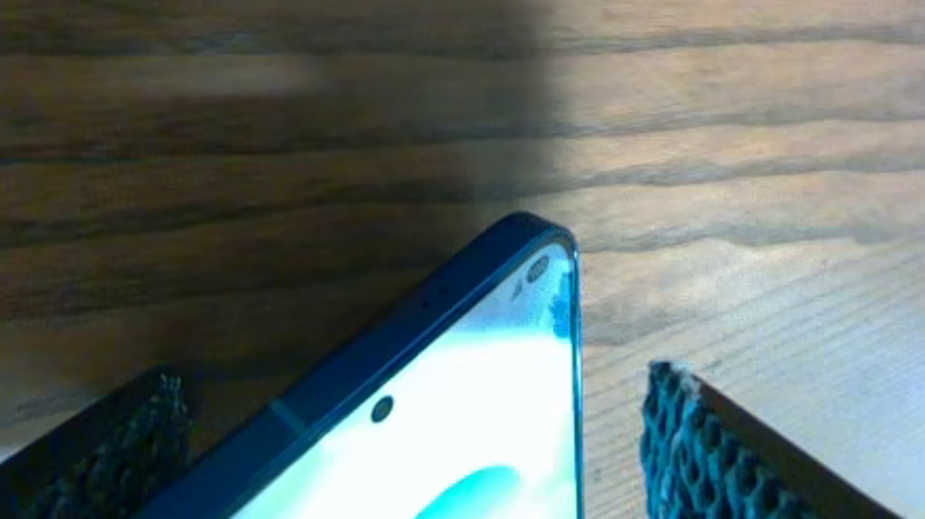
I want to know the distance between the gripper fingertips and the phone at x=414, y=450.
It measures 0.010 m.
